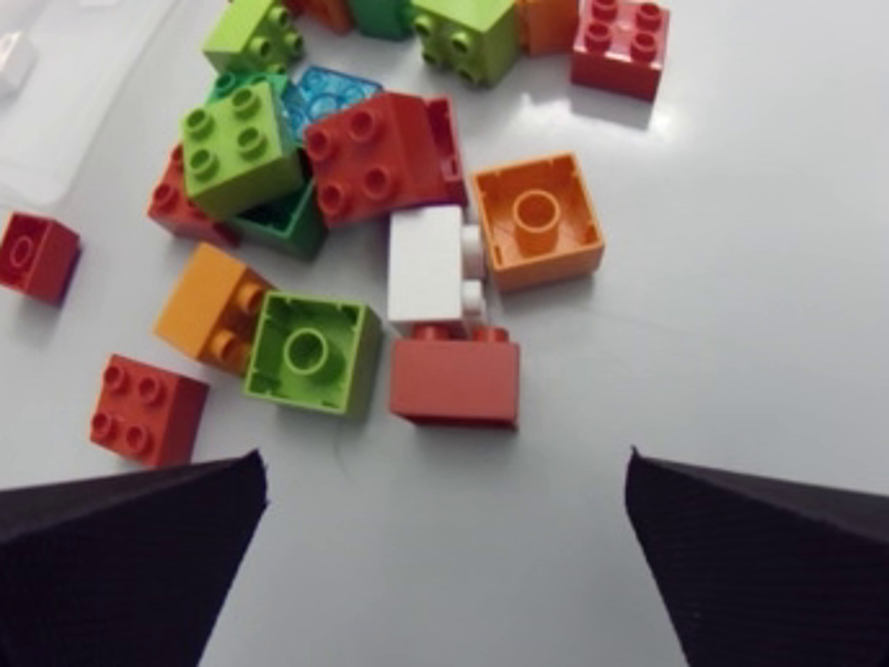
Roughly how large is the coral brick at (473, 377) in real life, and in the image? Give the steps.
True size ≈ 3.1 cm
Opposite edges: (391, 377), (518, 377)
Size in pixels = 518 - 391 = 127 px
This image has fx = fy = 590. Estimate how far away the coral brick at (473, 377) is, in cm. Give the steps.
Distance from the camera = focal length · true size / size in pixels = 590 · 3.1 / 127 = 14.4 cm
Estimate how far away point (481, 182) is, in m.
0.168
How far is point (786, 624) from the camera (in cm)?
5.4
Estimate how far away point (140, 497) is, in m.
0.065
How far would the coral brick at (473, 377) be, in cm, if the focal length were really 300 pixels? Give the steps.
Distance from the camera = focal length · true size / size in pixels = 300 · 3.1 / 127 = 7.3 cm
